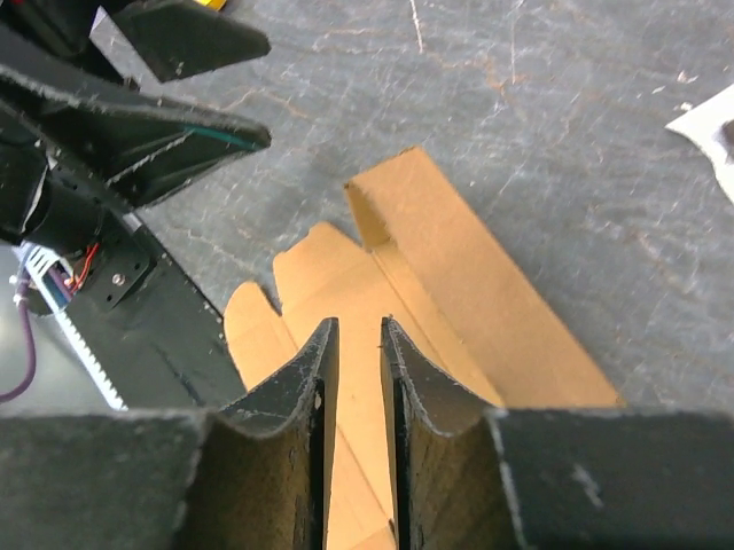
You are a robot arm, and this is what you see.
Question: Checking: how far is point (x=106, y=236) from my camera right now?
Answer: approx. 441 millimeters

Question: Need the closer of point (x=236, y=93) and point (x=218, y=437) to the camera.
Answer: point (x=218, y=437)

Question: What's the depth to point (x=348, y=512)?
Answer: approx. 312 millimeters

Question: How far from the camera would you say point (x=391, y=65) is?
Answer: approx. 400 millimeters

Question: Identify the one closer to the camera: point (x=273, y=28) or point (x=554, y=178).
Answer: point (x=554, y=178)

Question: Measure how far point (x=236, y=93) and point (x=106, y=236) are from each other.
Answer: approx. 193 millimeters

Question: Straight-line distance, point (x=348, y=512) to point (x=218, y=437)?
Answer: approx. 312 millimeters

